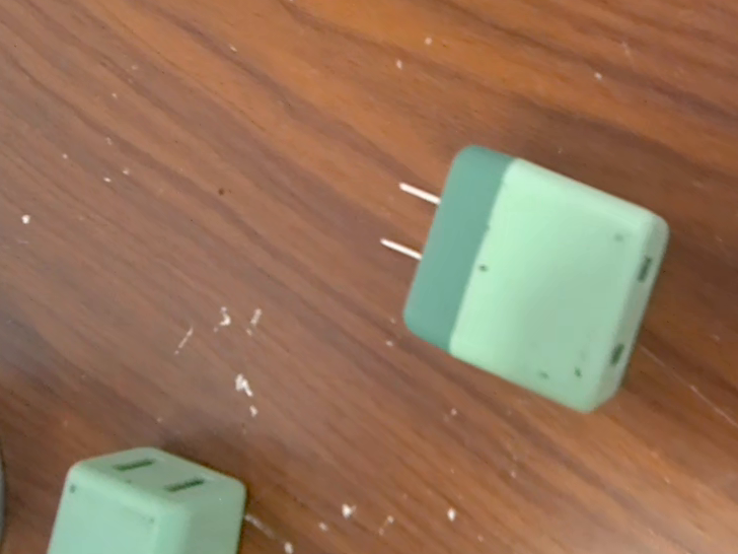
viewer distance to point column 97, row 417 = 0.249 m.
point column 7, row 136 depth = 0.287 m.
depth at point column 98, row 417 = 0.249 m.
